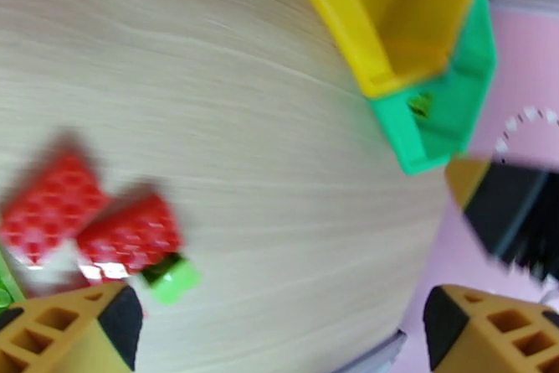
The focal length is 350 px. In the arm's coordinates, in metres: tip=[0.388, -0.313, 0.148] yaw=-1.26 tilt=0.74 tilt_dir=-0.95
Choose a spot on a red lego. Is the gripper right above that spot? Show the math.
Red lego: pixel (66, 198)
Spot straight below the gripper: (125, 171)
Error right in the picture ~ -0.041 m
Error up in the picture ~ 0.001 m
Picture right, in the arm's axes = (cos(yaw), sin(yaw)) = (cos(-1.26), sin(-1.26)) = (0.306, -0.952)
Picture up, in the arm's axes = (-sin(yaw), cos(yaw)) = (0.952, 0.306)
Move = error right * picture right + error up * picture up = -0.041 * (0.306, -0.952) + 0.001 * (0.952, 0.306) = (-0.012, 0.039) m
Target = tip + move = (0.388, -0.313) + (-0.012, 0.039) = (0.376, -0.274) m
Length of the move = sqrt((-0.012)**2 + 0.039**2) = 0.041 m
Lined up (within 0.02 m)? 0.041 >= 0.02, so no
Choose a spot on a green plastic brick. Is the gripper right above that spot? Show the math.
Green plastic brick: pixel (171, 277)
Spot straight below the gripper: (125, 171)
Error right in the picture ~ 0.007 m
Error up in the picture ~ -0.060 m
Picture right, in the arm's axes = (cos(yaw), sin(yaw)) = (cos(-1.26), sin(-1.26)) = (0.306, -0.952)
Picture up, in the arm's axes = (-sin(yaw), cos(yaw)) = (0.952, 0.306)
Move = error right * picture right + error up * picture up = 0.007 * (0.306, -0.952) + (-0.060) * (0.952, 0.306) = (-0.055, -0.025) m
Target = tip + move = (0.388, -0.313) + (-0.055, -0.025) = (0.333, -0.338) m
Length of the move = sqrt((-0.055)**2 + (-0.025)**2) = 0.060 m
Lined up (within 0.02 m)? 0.060 >= 0.02, so no
